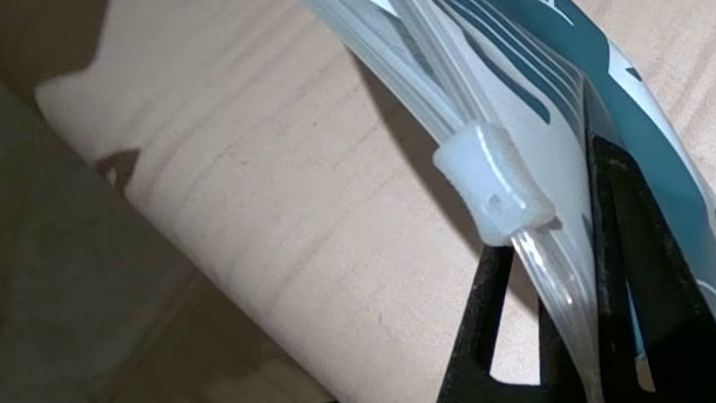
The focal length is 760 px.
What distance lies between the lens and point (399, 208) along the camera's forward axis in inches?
10.09

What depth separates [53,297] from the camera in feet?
4.214

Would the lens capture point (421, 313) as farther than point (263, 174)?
No

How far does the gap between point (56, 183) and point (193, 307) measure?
0.371 meters

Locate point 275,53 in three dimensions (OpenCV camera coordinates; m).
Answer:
(-0.030, -0.056, 0.294)

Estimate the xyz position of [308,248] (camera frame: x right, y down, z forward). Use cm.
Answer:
(-1.6, 1.6, 26.5)

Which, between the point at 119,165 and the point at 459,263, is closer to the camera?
the point at 459,263

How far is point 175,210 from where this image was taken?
294 mm

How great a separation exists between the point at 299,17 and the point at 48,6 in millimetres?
121

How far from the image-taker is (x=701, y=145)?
0.225 m

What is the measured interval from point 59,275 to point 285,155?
1.115 metres

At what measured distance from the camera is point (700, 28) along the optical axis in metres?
0.236

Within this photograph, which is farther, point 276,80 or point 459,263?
point 276,80

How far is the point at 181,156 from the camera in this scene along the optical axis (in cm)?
29.5

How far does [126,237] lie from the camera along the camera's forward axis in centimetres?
127.2

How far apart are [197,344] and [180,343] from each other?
0.099 ft

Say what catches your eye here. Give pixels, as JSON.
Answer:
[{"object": "small white slider", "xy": [492, 185]}]

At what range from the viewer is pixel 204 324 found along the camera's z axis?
1150mm
